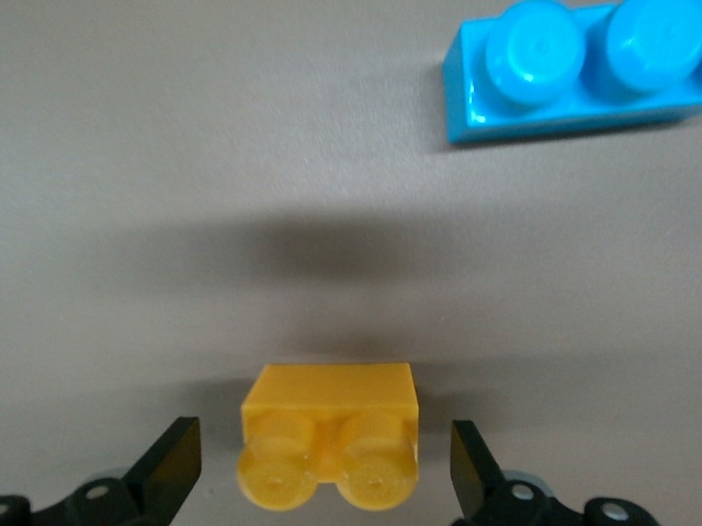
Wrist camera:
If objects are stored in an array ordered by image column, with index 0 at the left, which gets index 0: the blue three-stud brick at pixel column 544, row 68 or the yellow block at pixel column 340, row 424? the yellow block
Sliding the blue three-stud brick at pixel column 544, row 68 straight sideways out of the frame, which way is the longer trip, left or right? left
